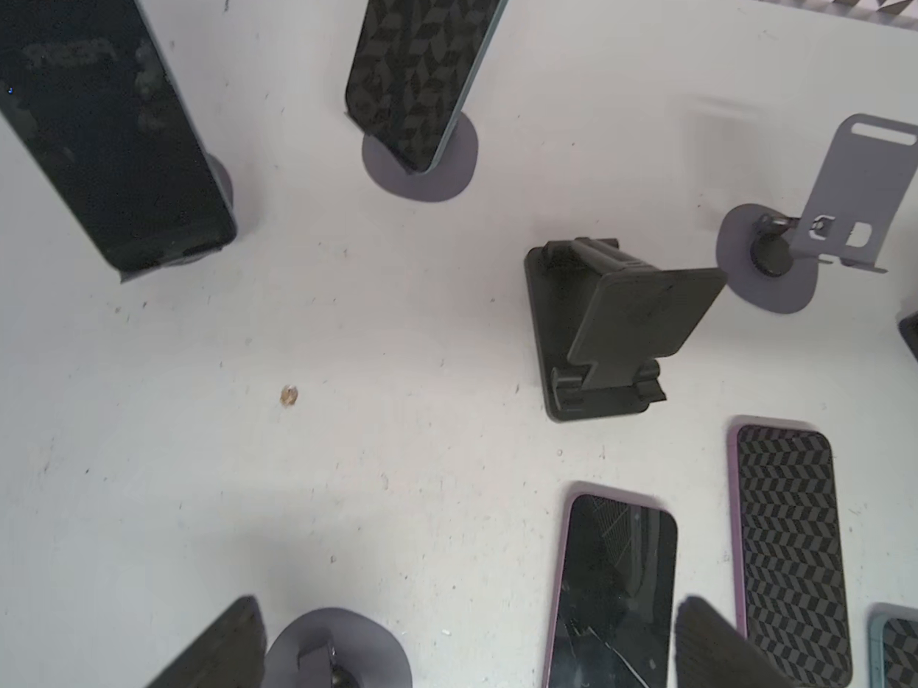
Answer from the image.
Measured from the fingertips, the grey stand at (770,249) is 0.391 meters away.
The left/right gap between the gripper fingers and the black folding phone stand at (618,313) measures 0.086 meters right.
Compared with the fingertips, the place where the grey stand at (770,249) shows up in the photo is higher.
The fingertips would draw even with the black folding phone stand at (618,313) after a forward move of 0.175 meters.
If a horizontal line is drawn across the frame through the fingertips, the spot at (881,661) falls below it.
